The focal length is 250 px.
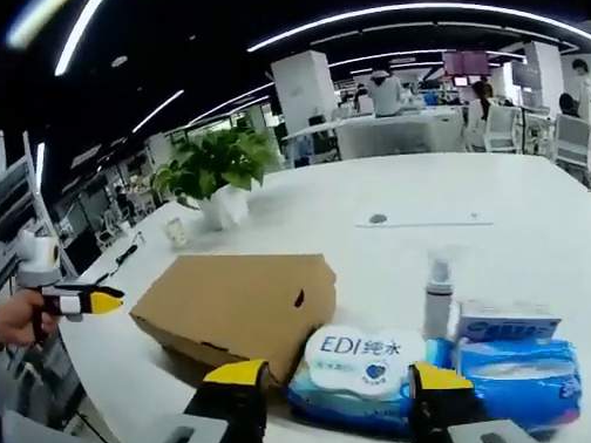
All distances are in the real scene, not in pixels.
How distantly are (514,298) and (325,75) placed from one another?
19.430 feet

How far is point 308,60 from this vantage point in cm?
462.3

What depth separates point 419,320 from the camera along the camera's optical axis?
0.845 ft

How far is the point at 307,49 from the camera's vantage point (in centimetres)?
471.6

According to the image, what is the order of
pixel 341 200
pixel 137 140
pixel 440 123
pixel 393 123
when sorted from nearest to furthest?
pixel 341 200 → pixel 393 123 → pixel 440 123 → pixel 137 140

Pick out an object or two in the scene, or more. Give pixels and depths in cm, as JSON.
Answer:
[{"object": "small tissue box", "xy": [507, 324], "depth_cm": 14.8}, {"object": "potted green plant", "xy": [221, 165], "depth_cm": 66.6}, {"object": "pump bottle", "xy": [439, 294], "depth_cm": 19.1}, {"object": "blue pack", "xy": [518, 370], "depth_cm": 10.3}]

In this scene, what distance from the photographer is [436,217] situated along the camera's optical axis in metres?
0.453

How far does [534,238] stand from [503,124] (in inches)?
101.96

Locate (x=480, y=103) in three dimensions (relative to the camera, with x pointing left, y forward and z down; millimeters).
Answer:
(-1879, 1893, -1365)

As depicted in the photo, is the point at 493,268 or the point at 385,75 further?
the point at 385,75

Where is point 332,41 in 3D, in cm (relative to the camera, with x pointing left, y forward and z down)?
(-62.6, 457.4, -419.4)

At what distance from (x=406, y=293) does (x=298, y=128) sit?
559.0cm

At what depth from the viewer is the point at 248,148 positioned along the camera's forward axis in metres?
0.680

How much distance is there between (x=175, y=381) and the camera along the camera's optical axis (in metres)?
0.277

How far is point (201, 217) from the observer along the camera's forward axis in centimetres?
98.7

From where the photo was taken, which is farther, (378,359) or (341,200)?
(341,200)

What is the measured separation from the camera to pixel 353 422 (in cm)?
16.1

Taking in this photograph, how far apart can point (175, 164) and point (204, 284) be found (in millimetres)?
491
